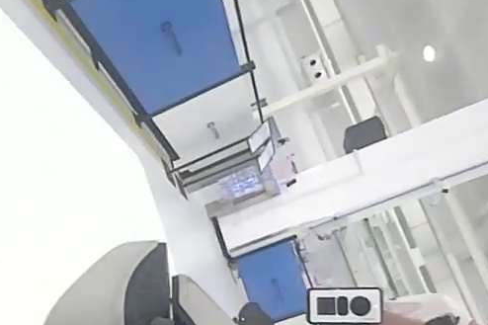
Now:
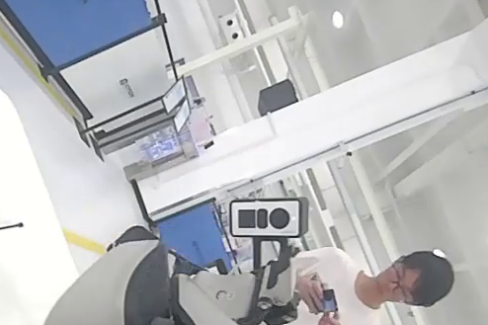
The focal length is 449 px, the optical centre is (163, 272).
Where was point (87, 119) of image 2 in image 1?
[174, 160]
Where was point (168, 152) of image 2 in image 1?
[250, 190]
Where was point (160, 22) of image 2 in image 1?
[249, 68]
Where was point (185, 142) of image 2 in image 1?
[266, 180]
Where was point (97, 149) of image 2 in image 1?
[181, 188]
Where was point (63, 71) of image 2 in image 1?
[155, 117]
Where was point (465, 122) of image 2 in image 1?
out of view
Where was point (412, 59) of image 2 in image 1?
out of view
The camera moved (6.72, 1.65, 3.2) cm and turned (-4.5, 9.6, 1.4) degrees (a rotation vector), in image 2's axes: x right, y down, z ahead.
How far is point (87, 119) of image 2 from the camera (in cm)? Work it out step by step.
In image 1: (174, 160)
Lens distortion: small
Corrected for the turn = (174, 160) rotated by (4.5, -9.6, -1.4) degrees = (94, 121)
Shift in x = 94 − 87 = 7 px, too small to triangulate
Estimated depth ≈ 348.2 cm
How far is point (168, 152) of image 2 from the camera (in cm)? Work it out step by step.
In image 1: (250, 190)
Lens distortion: small
Corrected for the turn = (250, 190) rotated by (4.5, -9.6, -1.4) degrees = (172, 153)
Shift in x = 172 − 168 = 4 px, too small to triangulate
Estimated depth ≈ 403.7 cm
